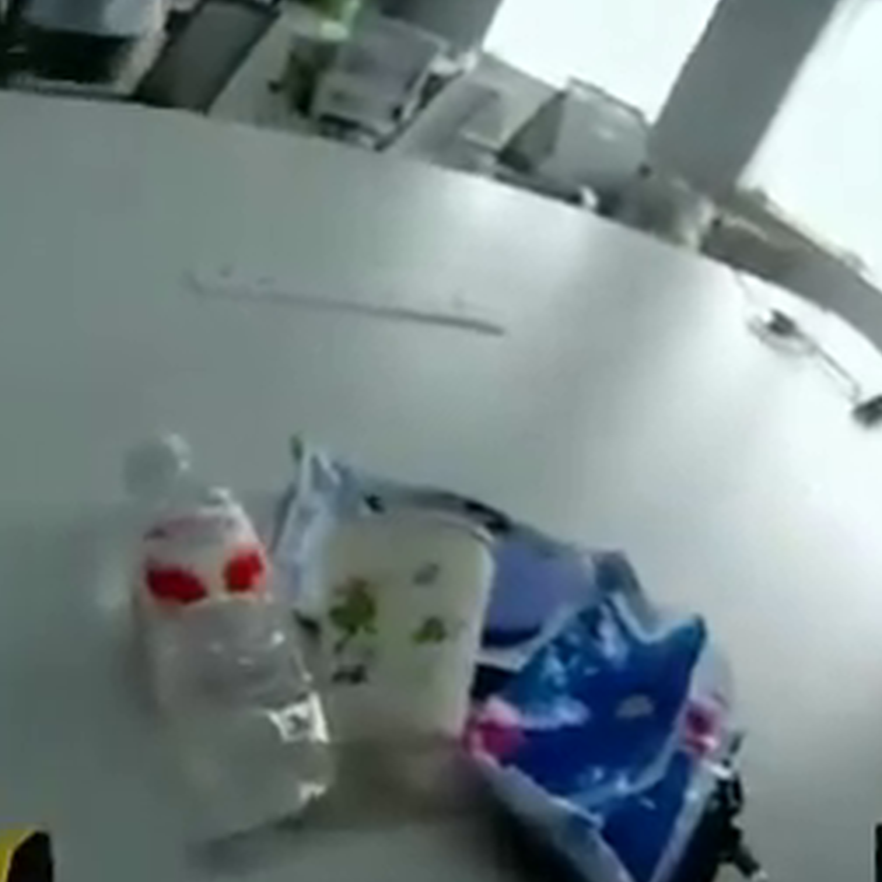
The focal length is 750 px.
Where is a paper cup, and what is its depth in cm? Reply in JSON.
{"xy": [407, 572], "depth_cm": 27.4}
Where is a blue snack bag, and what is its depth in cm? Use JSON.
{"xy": [600, 747], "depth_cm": 28.6}
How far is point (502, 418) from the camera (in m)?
0.549
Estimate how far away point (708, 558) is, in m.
0.517
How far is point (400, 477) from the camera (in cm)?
44.2
